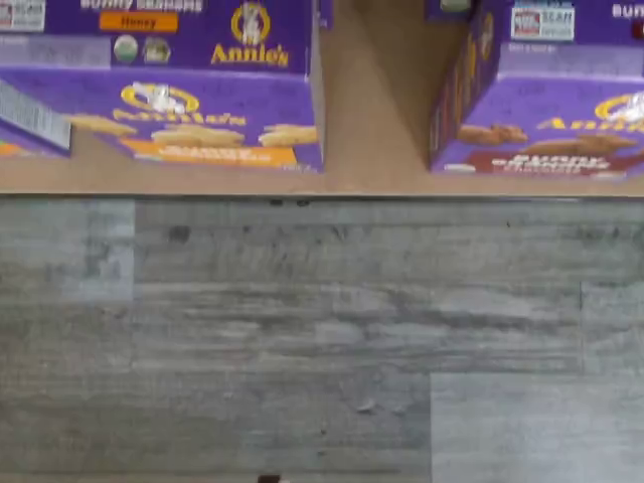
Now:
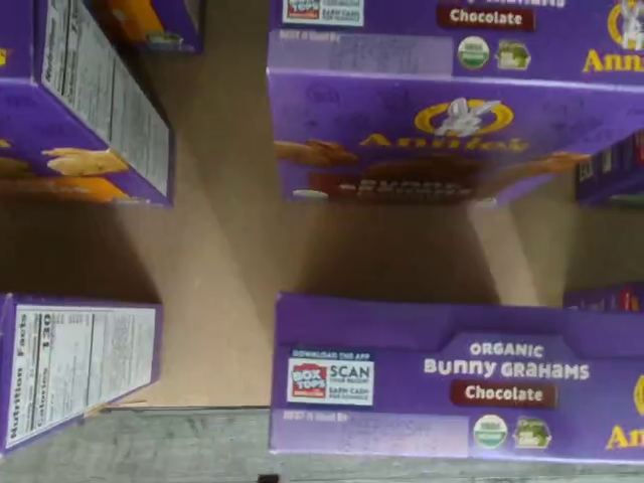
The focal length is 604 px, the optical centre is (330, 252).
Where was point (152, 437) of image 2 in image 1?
[304, 243]
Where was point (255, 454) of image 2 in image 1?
[390, 257]
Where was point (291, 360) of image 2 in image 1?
[511, 14]
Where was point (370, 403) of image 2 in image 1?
[570, 42]
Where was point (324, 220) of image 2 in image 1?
[460, 40]
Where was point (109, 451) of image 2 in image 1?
[269, 254]
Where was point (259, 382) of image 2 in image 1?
[405, 177]
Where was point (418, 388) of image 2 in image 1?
[605, 32]
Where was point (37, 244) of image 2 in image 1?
hidden
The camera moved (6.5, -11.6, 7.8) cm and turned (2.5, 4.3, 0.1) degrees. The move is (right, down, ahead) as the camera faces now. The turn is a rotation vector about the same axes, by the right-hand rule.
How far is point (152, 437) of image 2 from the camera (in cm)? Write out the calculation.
Match in image 1: (304, 243)
Lens distortion: small
Without the rotation = (304, 243) rotated by (-2.5, -4.3, -0.1) degrees = (258, 269)
Shift in y = 269 - 437 = -168 px
Pixels from centre = 269 - 252 = 17 px
Depth = (focal length · move down - pixels from centre · move ahead) / shift = (604 · (-11.6) - 17 · 7.8) / (-168) = (-7006.4 - 132.6) / (-168) = -7139 / (-168) = 42.5 cm
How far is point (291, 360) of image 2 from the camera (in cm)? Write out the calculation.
Match in image 1: (511, 14)
Lens distortion: small
Without the rotation = (511, 14) rotated by (-2.5, -4.3, -0.1) degrees = (460, 48)
Shift in y = 48 - 360 = -312 px
Pixels from centre = 48 - 252 = -204 px
Depth = (focal length · move down - pixels from centre · move ahead) / shift = (604 · (-11.6) - (-204) · 7.8) / (-312) = (-7006.4 - (-1591.2)) / (-312) = -5415.2 / (-312) = 17.4 cm
